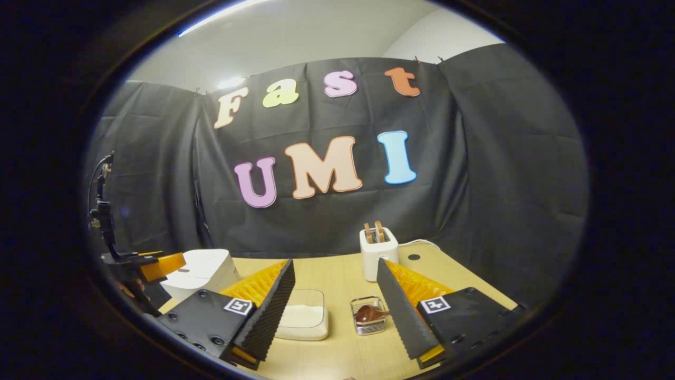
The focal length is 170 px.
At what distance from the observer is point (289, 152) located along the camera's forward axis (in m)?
0.828

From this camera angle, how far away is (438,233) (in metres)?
0.787

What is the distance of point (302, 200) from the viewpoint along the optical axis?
854mm

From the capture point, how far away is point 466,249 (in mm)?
744

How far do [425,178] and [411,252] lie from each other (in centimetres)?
42.8

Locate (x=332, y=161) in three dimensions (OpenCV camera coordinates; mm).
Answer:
(-25, -187, 836)

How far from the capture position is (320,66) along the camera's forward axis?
0.803m

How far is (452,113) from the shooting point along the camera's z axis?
0.743 meters

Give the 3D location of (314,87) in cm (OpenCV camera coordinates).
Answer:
(-13.6, -72.1, 81.4)

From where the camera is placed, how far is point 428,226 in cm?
79.5

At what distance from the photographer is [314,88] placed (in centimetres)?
81.5

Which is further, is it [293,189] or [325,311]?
[293,189]

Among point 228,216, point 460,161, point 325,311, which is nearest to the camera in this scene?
point 325,311

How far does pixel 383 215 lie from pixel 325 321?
633 mm

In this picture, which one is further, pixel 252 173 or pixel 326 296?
pixel 252 173

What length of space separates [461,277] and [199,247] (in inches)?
51.36

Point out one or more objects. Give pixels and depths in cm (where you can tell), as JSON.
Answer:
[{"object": "chopstick holder", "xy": [370, 330]}, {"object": "toaster", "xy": [379, 253], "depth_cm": 49.1}, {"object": "rice cooker", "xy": [203, 269]}, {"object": "rice dish", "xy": [305, 321]}]

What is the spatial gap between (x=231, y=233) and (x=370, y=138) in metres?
1.021
